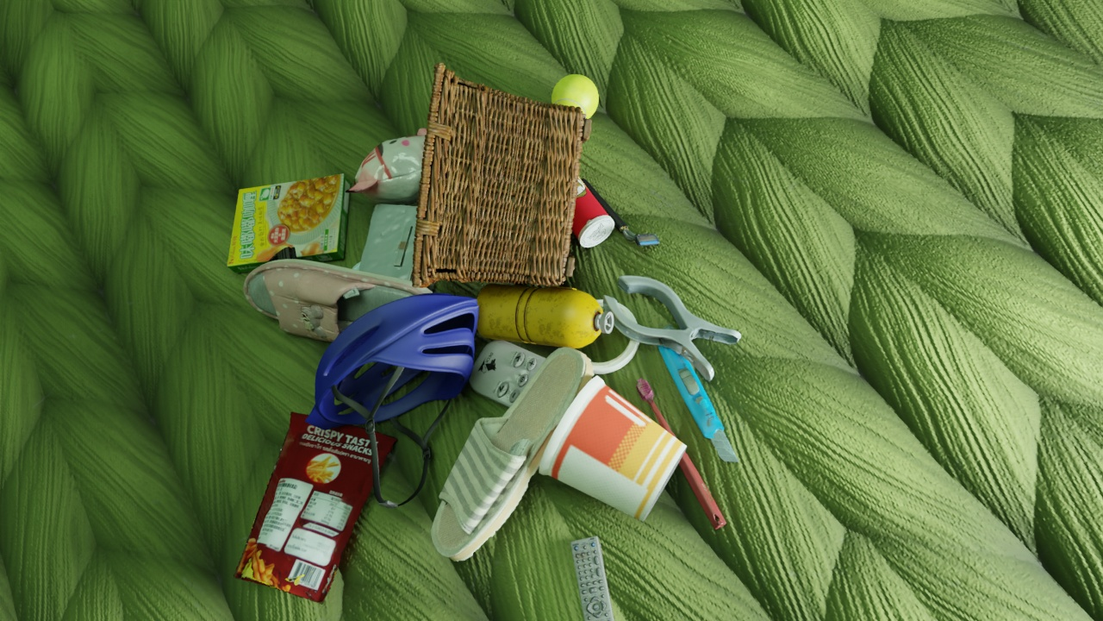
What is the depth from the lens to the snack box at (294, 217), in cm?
113.4
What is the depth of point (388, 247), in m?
1.026
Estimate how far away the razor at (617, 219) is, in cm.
103.7
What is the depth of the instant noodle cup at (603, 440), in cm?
86.0
